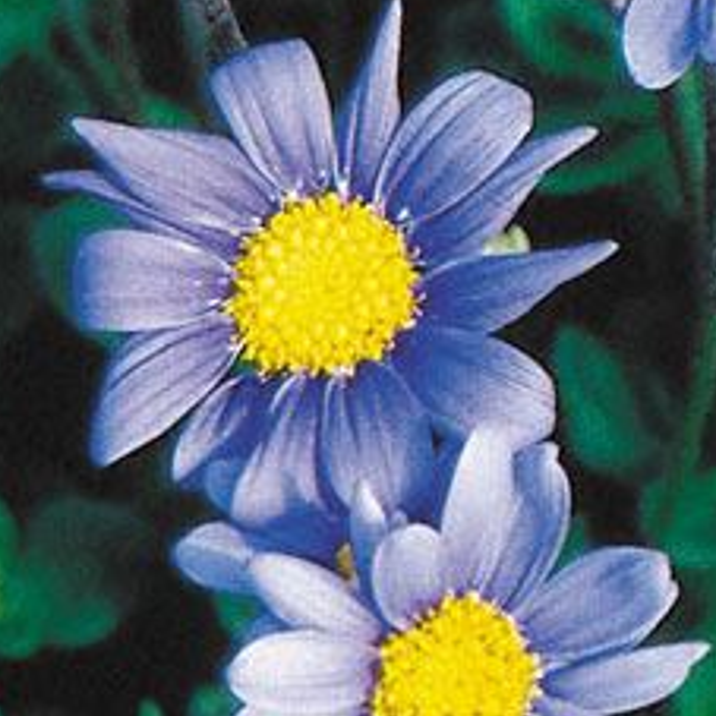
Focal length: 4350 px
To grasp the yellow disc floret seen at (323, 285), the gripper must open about 0.4 inches.
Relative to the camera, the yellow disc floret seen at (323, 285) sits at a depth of 10.6 inches.
